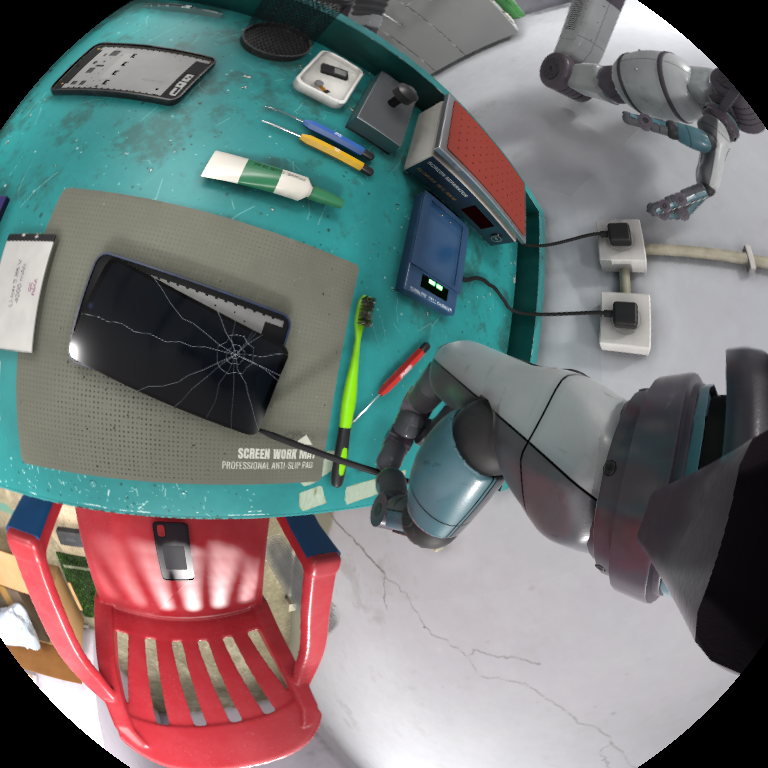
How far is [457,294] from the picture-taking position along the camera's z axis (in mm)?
307

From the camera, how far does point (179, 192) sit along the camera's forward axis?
0.417 feet

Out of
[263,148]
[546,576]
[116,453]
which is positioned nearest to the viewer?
[116,453]

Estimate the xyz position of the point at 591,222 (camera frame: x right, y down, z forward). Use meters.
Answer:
(0.387, -0.301, 0.352)

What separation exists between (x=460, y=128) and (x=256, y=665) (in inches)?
39.29

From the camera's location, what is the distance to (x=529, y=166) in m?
0.449

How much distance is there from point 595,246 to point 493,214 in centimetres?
24.9

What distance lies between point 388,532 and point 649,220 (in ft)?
2.891

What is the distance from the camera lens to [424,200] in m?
0.251

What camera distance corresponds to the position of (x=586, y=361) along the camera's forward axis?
36.2cm

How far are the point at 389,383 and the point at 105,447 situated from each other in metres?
0.253

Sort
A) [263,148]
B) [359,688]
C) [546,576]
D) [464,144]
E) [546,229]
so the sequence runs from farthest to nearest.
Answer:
[359,688], [546,229], [546,576], [464,144], [263,148]

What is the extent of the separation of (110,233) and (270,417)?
0.624 ft

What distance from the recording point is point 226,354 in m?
0.166

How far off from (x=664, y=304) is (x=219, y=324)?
0.558 m

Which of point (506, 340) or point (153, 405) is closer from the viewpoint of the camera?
point (153, 405)

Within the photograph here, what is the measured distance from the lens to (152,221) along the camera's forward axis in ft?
0.393

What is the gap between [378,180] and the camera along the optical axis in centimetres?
23.2

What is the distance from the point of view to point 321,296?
21.7 cm

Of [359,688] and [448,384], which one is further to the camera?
[359,688]

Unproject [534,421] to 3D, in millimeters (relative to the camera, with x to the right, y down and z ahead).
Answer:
(44, 11, 73)

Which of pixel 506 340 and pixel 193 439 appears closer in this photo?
pixel 193 439

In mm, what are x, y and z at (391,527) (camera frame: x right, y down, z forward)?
(4, 84, 148)
